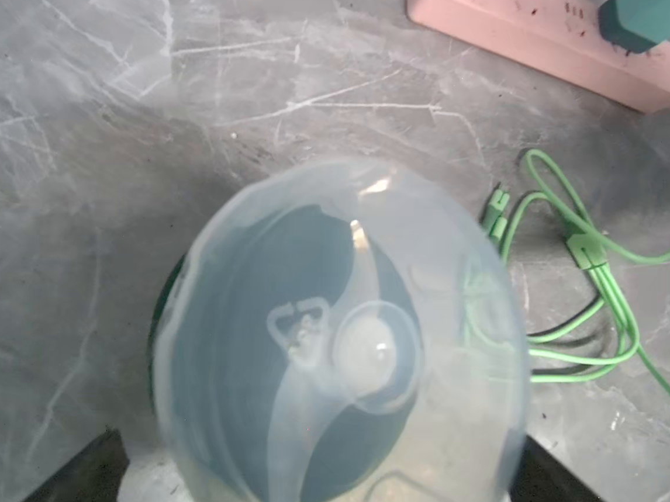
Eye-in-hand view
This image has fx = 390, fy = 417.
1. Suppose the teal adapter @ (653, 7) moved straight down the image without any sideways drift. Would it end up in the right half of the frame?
yes
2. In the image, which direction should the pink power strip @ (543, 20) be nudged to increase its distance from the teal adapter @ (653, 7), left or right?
left
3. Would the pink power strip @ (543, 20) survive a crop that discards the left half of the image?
yes
